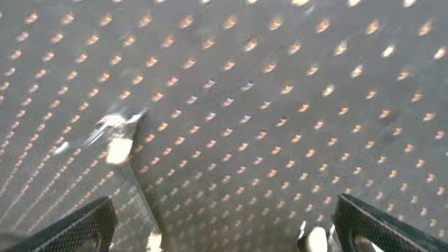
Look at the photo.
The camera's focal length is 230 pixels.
### Forward distance along the tool axis, fingertips to the blurred metal hook seen at 120,136, in meters? Number only.
0.084

### What lateral offset do the fingertips have to make up to be aligned with the blurred metal hook seen at 120,136, in meters? Number only. Count right as positive.
-0.086

